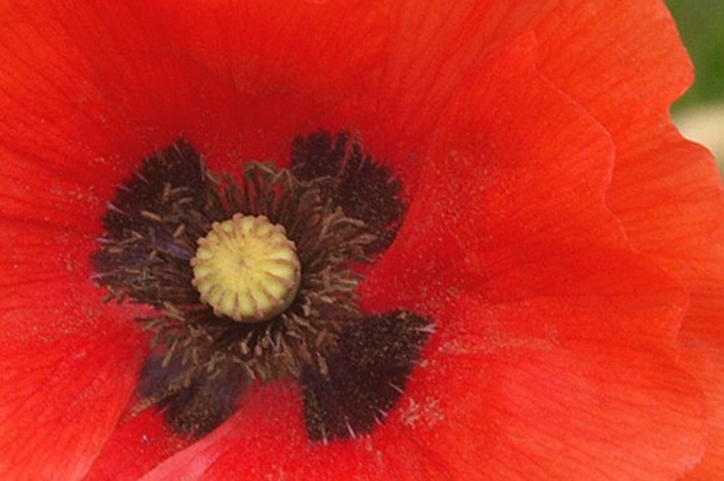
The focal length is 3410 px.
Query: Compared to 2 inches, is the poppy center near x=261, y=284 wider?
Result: nope
